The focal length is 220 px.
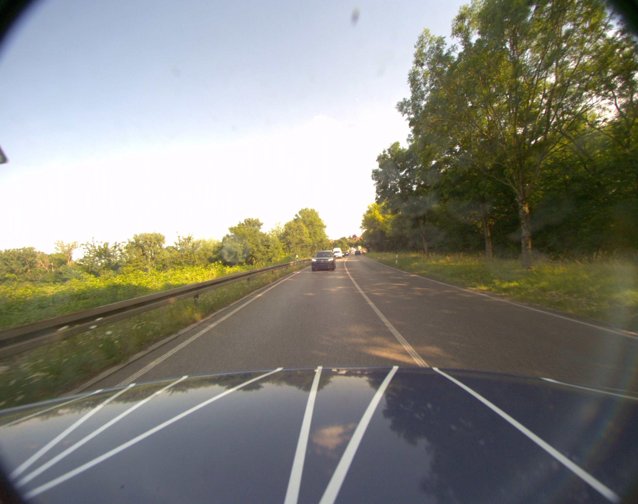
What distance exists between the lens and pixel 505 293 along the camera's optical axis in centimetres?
833

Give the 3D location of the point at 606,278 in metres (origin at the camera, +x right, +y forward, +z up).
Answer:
(11.30, 8.85, -0.94)

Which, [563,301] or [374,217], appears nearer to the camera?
[563,301]

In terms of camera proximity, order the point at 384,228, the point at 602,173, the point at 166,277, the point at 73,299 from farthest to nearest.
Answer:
the point at 384,228
the point at 602,173
the point at 166,277
the point at 73,299

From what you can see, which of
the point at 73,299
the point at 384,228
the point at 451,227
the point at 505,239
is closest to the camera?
the point at 73,299

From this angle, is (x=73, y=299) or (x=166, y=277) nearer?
(x=73, y=299)

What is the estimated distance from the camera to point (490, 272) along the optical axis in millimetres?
11851

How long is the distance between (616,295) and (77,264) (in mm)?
34545

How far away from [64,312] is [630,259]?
91.3ft

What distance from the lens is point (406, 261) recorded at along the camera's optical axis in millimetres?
22949

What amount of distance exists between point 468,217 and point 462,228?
5.22 feet

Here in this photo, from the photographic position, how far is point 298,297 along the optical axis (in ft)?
27.2

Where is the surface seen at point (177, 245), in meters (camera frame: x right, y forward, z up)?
(-21.85, 34.33, 1.31)

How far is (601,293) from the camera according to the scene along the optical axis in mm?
6480

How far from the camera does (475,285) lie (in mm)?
10268

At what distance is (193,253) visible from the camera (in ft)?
116

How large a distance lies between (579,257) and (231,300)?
24181 millimetres

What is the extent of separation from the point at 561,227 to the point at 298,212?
53.9m

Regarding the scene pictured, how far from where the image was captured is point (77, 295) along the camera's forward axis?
8.78 m

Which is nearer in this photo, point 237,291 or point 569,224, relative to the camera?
point 237,291

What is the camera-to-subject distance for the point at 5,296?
7179 mm

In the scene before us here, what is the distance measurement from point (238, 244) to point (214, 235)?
1321 cm

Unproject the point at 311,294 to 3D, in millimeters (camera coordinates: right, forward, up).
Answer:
(-356, 8725, -1561)
